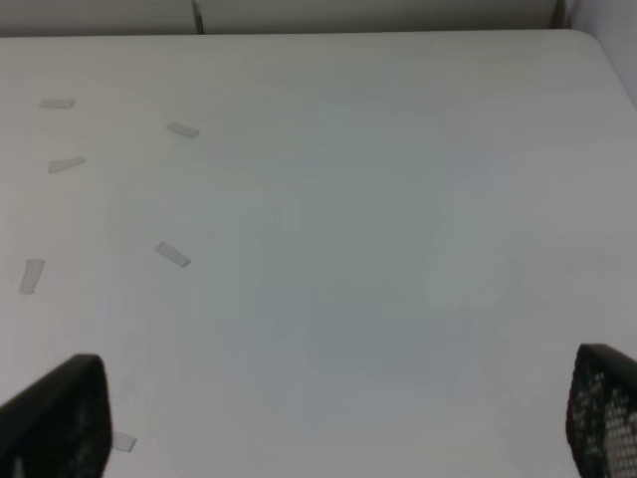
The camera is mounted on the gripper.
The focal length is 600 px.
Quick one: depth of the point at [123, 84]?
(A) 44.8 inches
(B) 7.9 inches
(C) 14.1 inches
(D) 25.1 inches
D
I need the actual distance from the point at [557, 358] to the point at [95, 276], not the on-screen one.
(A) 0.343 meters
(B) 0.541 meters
A
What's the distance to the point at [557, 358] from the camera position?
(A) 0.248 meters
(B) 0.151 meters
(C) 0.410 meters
C
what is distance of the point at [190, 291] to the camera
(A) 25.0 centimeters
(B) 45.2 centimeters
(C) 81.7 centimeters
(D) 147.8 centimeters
B
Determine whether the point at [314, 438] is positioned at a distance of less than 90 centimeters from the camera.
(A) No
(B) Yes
B
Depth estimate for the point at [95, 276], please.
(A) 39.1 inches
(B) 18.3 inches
B
